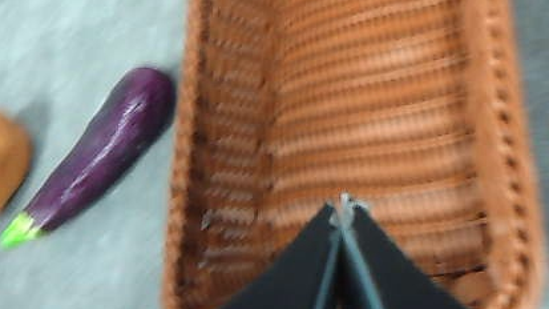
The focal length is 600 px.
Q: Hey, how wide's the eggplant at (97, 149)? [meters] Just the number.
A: 0.038
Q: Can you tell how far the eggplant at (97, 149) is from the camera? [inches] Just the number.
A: 16.6
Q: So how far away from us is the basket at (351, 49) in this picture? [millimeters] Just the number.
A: 360
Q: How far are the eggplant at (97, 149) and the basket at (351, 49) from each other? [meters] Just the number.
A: 0.198
